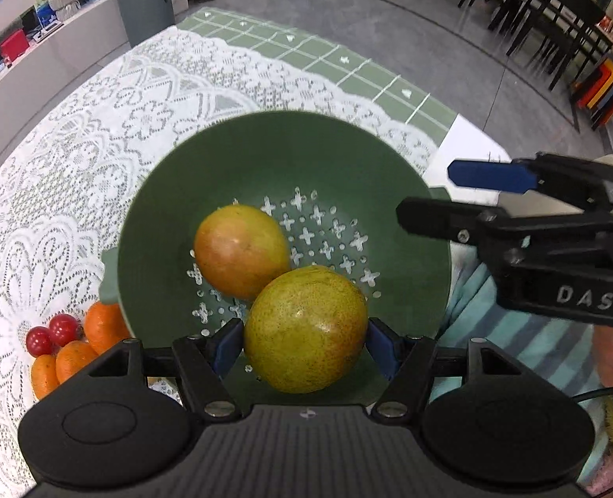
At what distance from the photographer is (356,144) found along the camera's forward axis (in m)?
0.199

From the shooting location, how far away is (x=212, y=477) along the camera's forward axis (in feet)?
0.127

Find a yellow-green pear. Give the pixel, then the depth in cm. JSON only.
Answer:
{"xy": [306, 328], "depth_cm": 12.4}

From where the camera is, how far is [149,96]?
0.301 meters

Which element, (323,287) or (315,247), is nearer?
(323,287)

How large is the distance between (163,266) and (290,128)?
131 millimetres

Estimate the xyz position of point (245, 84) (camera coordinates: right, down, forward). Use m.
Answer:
(-0.074, -0.203, 0.315)

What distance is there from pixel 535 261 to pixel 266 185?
21.1 cm

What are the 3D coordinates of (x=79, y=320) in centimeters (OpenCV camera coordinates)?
(-20.3, 6.3, 19.8)

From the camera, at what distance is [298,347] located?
0.405ft

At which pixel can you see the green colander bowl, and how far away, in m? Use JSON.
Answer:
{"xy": [235, 149], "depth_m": 0.198}

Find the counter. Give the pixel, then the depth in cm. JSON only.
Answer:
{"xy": [89, 157], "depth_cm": 26.1}

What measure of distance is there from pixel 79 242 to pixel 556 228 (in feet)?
1.123

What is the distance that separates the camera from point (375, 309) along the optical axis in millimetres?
221

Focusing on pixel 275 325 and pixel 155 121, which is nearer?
pixel 275 325

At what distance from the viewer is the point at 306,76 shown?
32.8 cm

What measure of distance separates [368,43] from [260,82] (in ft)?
3.727

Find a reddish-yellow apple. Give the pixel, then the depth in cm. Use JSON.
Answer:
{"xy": [241, 251], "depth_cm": 17.6}

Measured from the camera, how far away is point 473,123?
96.9cm

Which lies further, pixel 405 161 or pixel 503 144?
pixel 503 144

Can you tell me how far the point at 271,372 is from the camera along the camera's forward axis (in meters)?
0.128
